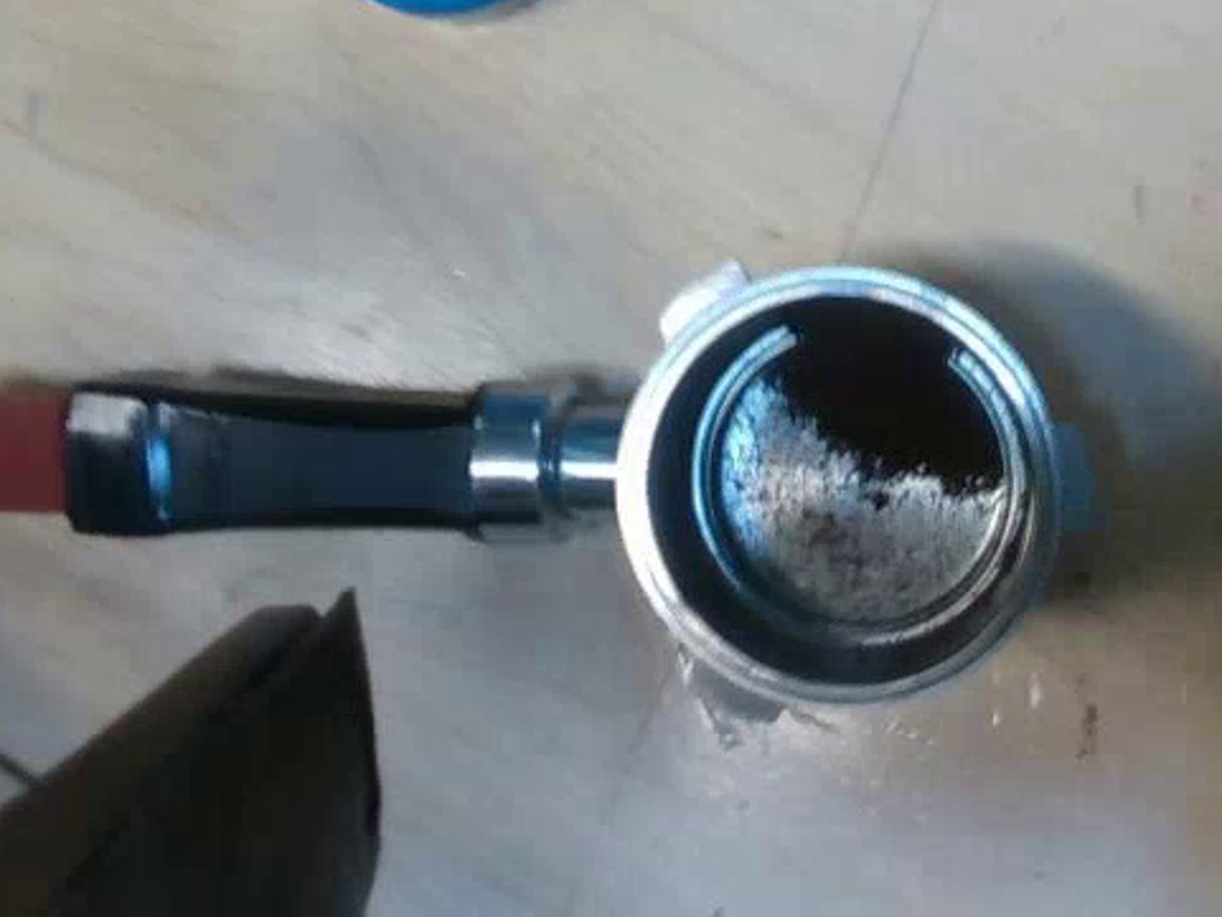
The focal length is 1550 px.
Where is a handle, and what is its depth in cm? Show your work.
Position in the image: (161, 458)
Opposite edges: (341, 386), (342, 523)
Span in the image = sqrt((342 - 341)^2 + (523 - 386)^2) = 137 px
Real span: about 2.3 cm
Distance from the camera = focal length * real span / span in the image = 1550 * 2.3 / 137 = 26.0 cm
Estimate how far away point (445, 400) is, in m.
0.249
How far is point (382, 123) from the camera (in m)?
0.267
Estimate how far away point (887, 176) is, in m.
0.244
